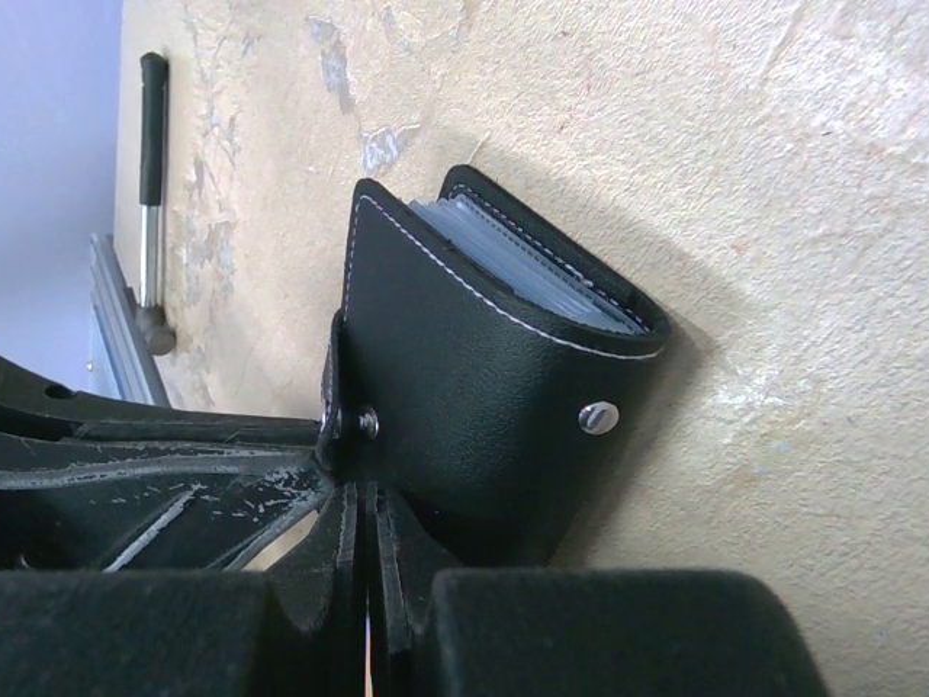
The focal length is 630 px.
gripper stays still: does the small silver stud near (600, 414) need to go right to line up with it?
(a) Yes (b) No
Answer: b
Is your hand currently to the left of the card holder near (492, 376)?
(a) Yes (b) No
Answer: a
